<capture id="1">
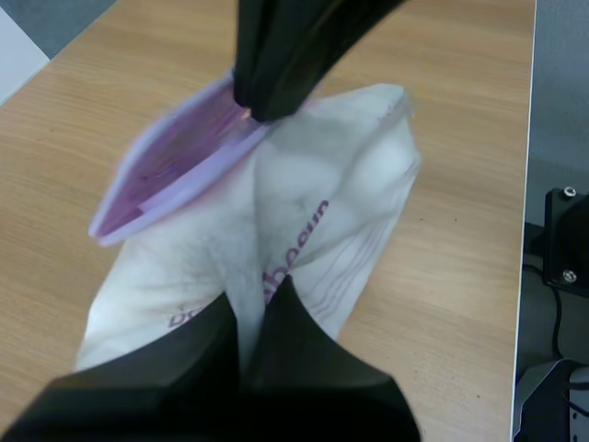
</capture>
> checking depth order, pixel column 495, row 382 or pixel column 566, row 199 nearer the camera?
pixel column 495, row 382
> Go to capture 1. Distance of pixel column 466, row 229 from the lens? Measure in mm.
256
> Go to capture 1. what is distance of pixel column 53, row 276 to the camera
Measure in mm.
234
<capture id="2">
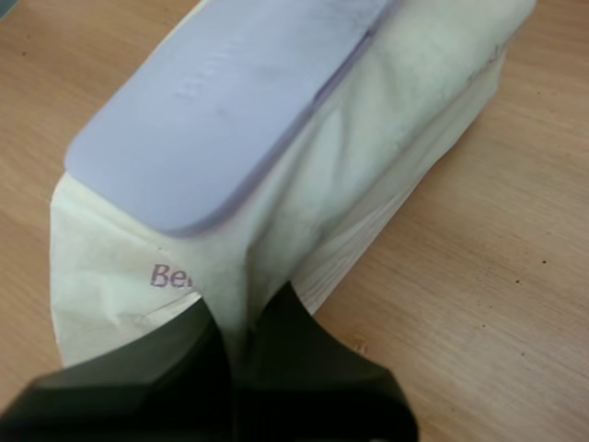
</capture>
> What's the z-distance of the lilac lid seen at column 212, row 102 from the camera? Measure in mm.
102
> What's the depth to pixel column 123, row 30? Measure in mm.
236
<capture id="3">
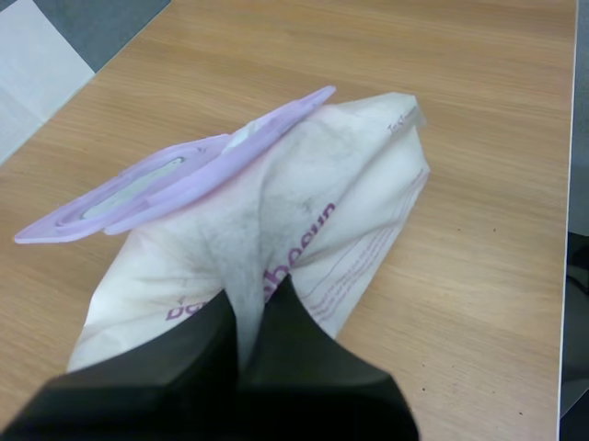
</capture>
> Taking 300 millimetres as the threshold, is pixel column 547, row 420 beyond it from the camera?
no
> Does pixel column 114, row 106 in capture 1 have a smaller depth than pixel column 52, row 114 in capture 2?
no
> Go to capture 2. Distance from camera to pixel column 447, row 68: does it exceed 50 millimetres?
yes
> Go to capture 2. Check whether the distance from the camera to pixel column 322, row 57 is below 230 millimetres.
yes
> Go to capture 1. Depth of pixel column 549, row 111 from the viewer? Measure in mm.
683
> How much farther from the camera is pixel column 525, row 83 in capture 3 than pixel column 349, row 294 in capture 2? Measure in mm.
169
